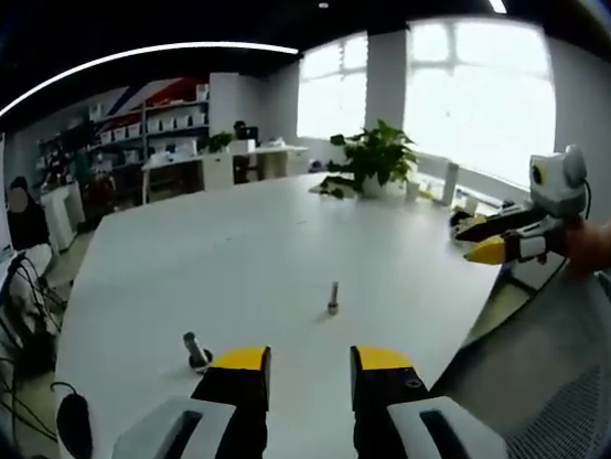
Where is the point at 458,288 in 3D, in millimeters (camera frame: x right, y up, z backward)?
(351, -129, -440)

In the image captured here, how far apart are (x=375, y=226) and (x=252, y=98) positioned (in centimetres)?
521.8

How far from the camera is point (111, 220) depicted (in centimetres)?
77.9

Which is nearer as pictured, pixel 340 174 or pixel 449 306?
pixel 449 306

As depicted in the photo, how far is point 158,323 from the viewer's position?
32.8cm

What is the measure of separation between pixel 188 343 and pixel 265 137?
532.3 cm

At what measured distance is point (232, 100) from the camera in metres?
4.522

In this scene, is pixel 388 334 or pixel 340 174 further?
pixel 340 174

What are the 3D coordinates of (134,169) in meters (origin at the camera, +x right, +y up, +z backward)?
(-3.596, 1.335, -3.836)

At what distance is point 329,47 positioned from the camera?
9.802 feet

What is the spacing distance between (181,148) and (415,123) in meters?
3.048

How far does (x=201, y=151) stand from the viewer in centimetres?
304.3

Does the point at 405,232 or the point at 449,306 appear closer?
the point at 449,306

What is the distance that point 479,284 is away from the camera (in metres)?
0.448

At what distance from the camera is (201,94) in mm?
4051

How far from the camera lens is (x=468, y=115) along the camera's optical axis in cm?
174.1

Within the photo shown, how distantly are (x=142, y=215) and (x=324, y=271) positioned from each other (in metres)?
0.805

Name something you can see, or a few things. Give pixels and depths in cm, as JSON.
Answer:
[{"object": "tilted bolt", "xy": [196, 351], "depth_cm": 24.7}, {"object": "threaded stud", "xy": [333, 299], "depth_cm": 37.7}, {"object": "white table", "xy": [227, 239], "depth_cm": 62.7}]
